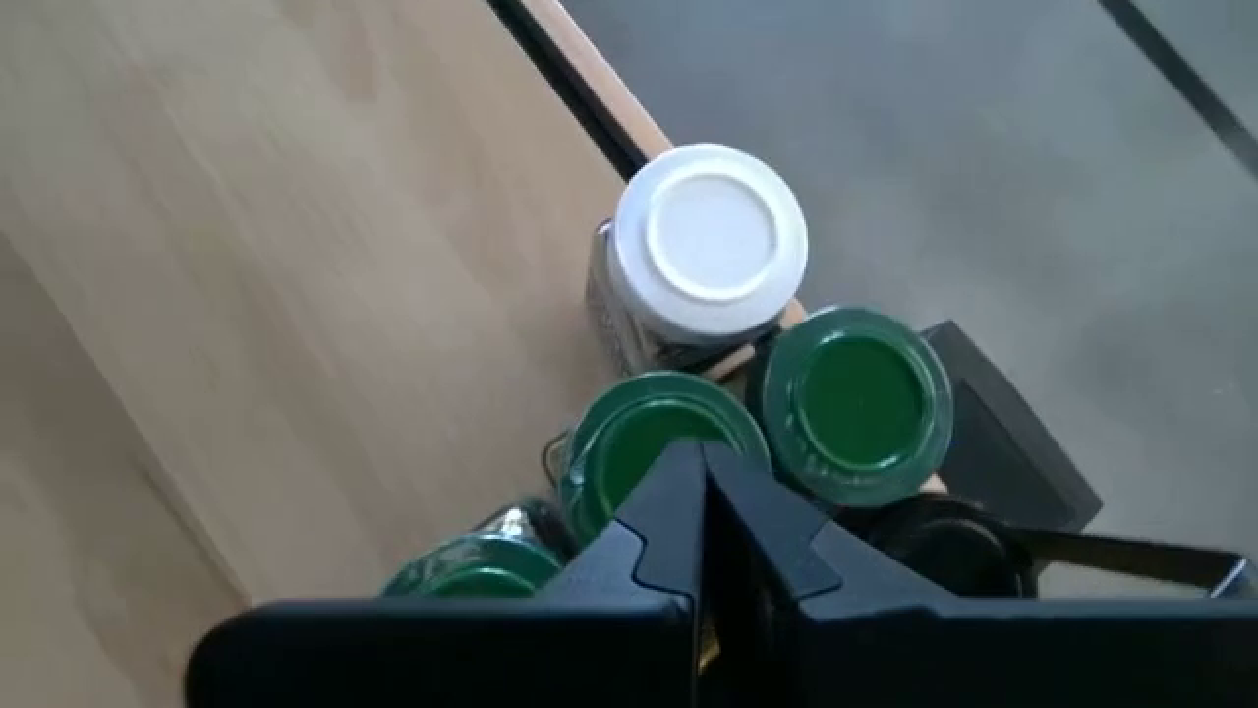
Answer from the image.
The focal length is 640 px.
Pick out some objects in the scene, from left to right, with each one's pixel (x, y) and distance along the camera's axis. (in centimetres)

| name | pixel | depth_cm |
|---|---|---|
| green lidded jar | [515, 553] | 12.4 |
| green lidded jar | [624, 431] | 13.1 |
| white lidded bottle | [700, 254] | 14.0 |
| green lidded jar | [854, 406] | 13.8 |

